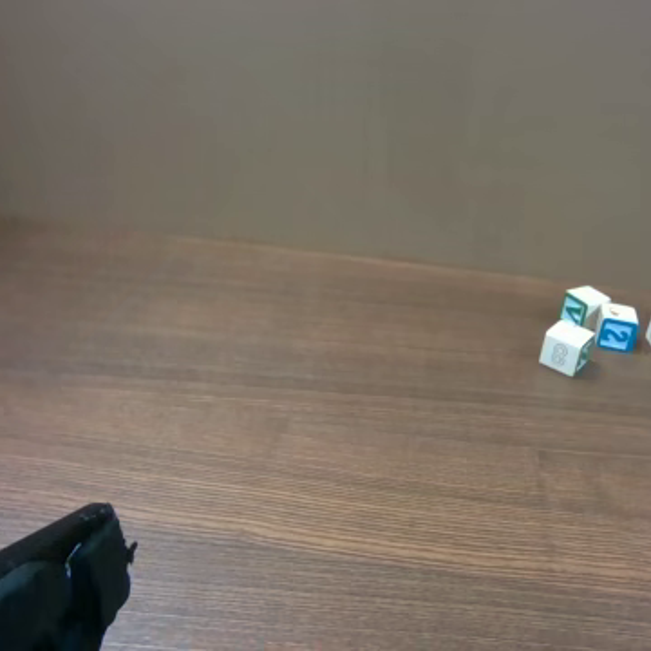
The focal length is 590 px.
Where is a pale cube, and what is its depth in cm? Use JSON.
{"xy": [566, 344], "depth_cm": 45.9}
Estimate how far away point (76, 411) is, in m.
0.376
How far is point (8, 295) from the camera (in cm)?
49.6
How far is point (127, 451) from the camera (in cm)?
35.0
